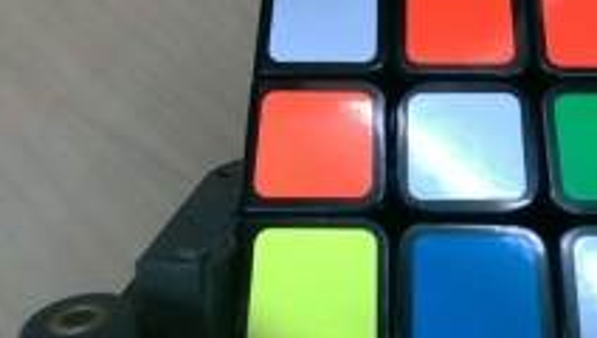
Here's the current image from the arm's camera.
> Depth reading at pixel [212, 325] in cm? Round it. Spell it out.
seven centimetres
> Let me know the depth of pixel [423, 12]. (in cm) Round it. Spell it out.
nine centimetres
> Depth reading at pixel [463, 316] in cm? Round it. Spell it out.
seven centimetres
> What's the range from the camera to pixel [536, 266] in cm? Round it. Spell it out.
seven centimetres
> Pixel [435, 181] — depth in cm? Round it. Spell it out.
eight centimetres
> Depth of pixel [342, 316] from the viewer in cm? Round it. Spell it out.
seven centimetres
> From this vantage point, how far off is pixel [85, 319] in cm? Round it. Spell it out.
seven centimetres
